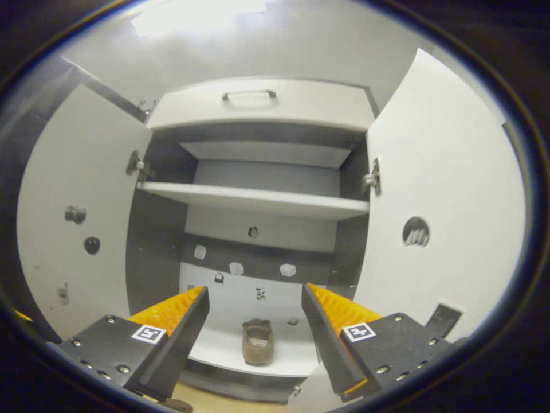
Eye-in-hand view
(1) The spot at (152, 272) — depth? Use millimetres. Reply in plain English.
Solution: The camera sees the spot at (152, 272) at a depth of 388 mm.
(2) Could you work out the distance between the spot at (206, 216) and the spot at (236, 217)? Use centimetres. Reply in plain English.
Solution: Straight-line distance, the spot at (206, 216) to the spot at (236, 217): 10.2 cm.
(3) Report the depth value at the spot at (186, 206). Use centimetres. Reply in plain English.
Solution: The distance between the lens and the spot at (186, 206) is 55.9 cm.
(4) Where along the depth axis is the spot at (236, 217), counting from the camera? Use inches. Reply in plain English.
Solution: In camera coordinates, the spot at (236, 217) has a depth of 22.2 in.
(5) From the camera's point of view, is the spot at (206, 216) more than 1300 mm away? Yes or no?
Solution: No.
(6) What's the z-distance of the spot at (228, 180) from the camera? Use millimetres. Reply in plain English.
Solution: The range from the camera to the spot at (228, 180) is 574 mm.
